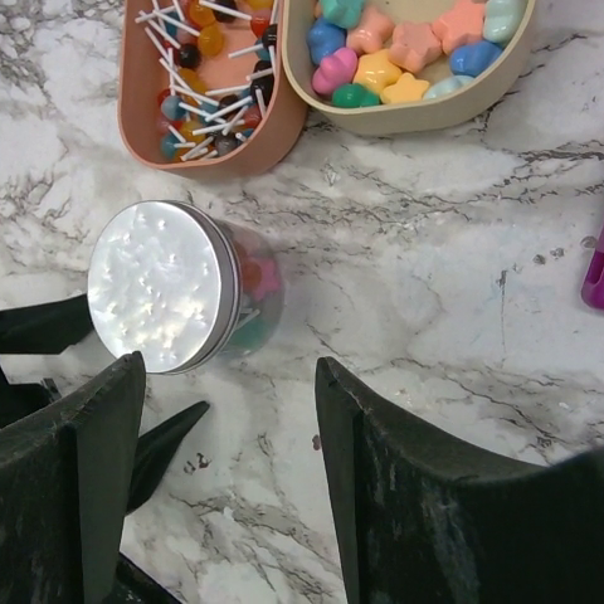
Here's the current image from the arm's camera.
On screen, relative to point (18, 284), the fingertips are lower.
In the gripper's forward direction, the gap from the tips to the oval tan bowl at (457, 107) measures 110 mm.
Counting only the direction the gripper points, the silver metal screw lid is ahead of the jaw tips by 71 mm.
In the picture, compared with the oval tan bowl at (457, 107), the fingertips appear lower.
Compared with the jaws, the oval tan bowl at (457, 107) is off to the right.
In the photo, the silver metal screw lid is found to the left of the gripper.
